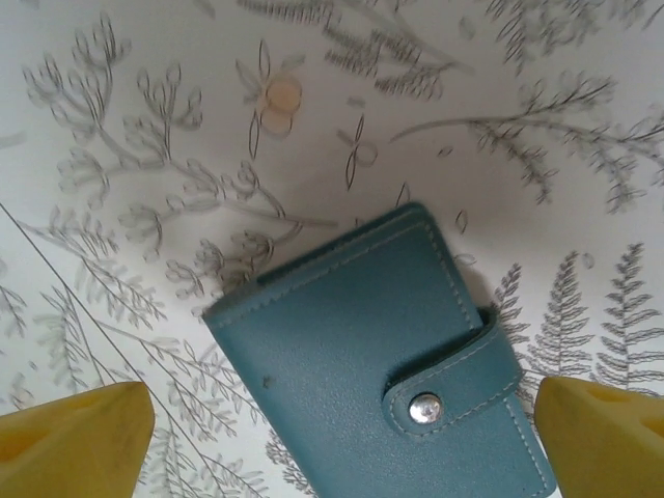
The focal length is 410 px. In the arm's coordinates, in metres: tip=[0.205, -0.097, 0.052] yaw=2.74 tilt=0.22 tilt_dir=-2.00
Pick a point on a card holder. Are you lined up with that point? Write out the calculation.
Card holder: pixel (360, 344)
Where the gripper would land: (342, 352)
Error right in the image ≈ 0.005 m
Error up in the image ≈ 0.001 m
Image right, in the arm's axes = (cos(yaw), sin(yaw)) = (cos(2.74), sin(2.74)) = (-0.920, 0.391)
Image up, in the arm's axes = (-sin(yaw), cos(yaw)) = (-0.391, -0.920)
Move = error right × image right + error up × image up = 0.005 × (-0.920, 0.391) + 0.001 × (-0.391, -0.920) = (-0.005, 0.001) m
New position = tip + move = (0.205, -0.097) + (-0.005, 0.001) = (0.200, -0.096) m
Distance to move = √((-0.005)² + 0.001²) = 0.005 m
Lined up (within 0.02 m)? 0.005 < 0.02, so yes
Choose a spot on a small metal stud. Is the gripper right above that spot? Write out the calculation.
Small metal stud: pixel (425, 410)
Where the gripper would land: (342, 352)
Error right in the image ≈ 0.024 m
Error up in the image ≈ -0.018 m
Image right, in the arm's axes = (cos(yaw), sin(yaw)) = (cos(2.74), sin(2.74)) = (-0.920, 0.391)
Image up, in the arm's axes = (-sin(yaw), cos(yaw)) = (-0.391, -0.920)
Move = error right × image right + error up × image up = 0.024 × (-0.920, 0.391) + (-0.018) × (-0.391, -0.920) = (-0.015, 0.026) m
New position = tip + move = (0.205, -0.097) + (-0.015, 0.026) = (0.190, -0.071) m
Distance to move = √((-0.015)² + 0.026²) = 0.030 m
Lined up (within 0.02 m)? 0.030 ≥ 0.02, so no
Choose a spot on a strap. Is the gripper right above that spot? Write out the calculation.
Strap: pixel (475, 378)
Where the gripper would land: (342, 352)
Error right in the image ≈ 0.038 m
Error up in the image ≈ -0.009 m
Image right, in the arm's axes = (cos(yaw), sin(yaw)) = (cos(2.74), sin(2.74)) = (-0.920, 0.391)
Image up, in the arm's axes = (-sin(yaw), cos(yaw)) = (-0.391, -0.920)
Move = error right × image right + error up × image up = 0.038 × (-0.920, 0.391) + (-0.009) × (-0.391, -0.920) = (-0.031, 0.023) m
New position = tip + move = (0.205, -0.097) + (-0.031, 0.023) = (0.174, -0.074) m
Distance to move = √((-0.031)² + 0.023²) = 0.039 m
Lined up (within 0.02 m)? 0.039 ≥ 0.02, so no
